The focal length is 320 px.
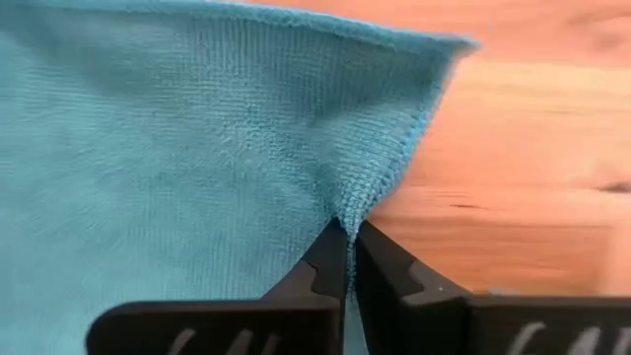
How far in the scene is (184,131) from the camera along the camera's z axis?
4.57 inches

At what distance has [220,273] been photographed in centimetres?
12.3

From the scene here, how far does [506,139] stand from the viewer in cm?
11.9

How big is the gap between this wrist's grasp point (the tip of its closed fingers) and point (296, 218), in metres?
0.022

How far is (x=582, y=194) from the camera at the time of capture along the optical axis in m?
0.122

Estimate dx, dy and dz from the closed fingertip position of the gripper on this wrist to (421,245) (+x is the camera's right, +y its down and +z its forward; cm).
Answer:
(2.9, 0.7, 1.6)

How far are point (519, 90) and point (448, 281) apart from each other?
0.088 m

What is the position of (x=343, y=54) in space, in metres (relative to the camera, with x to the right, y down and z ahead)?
(0.008, -0.043, 0.110)

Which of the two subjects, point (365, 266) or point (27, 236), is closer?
point (365, 266)

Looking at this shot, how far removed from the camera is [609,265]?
0.126 m

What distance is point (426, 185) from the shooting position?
0.122 metres

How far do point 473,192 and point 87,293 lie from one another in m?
0.155

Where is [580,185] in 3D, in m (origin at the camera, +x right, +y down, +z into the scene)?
(0.100, 0.003, 0.122)

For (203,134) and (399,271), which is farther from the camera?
(203,134)

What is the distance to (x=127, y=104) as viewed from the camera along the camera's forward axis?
0.115 m

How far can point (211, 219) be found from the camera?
121mm

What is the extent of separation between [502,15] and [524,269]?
0.317 feet

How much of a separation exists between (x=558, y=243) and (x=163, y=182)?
0.154m

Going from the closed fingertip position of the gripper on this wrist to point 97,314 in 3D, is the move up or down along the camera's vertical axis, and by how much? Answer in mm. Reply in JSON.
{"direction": "down", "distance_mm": 35}

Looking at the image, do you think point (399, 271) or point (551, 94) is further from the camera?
point (551, 94)

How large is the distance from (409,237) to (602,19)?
104 millimetres

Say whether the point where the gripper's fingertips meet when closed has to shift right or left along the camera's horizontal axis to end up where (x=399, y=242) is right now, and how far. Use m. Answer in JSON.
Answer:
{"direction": "right", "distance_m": 0.020}

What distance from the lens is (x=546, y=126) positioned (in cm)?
11.8

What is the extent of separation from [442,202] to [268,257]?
6.9 cm

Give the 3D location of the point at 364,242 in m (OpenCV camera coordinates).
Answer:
(0.012, 0.017, 0.086)
